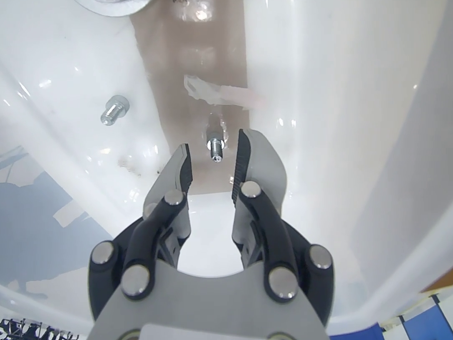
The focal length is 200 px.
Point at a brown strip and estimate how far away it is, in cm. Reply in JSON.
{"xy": [192, 29], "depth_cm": 10.4}
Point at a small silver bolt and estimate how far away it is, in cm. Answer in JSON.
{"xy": [117, 106], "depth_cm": 12.1}
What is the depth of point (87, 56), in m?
0.109
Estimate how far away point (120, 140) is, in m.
0.146
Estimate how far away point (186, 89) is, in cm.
12.4
